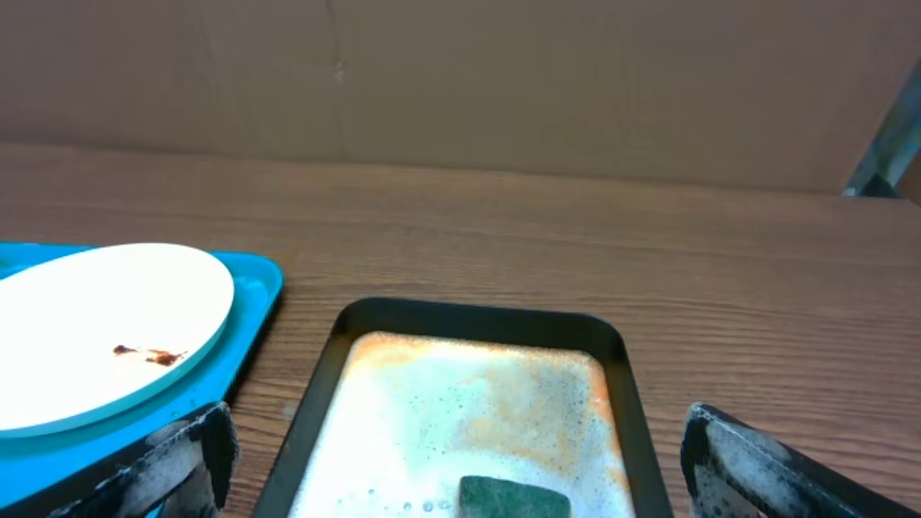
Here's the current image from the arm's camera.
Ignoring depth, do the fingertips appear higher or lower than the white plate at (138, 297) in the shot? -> lower
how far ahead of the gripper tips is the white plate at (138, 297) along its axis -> 0.252 meters
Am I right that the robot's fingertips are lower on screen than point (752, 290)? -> yes
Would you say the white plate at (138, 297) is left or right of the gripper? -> left
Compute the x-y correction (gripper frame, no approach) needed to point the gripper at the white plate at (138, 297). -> left: 0.257 meters and down: 0.113 meters
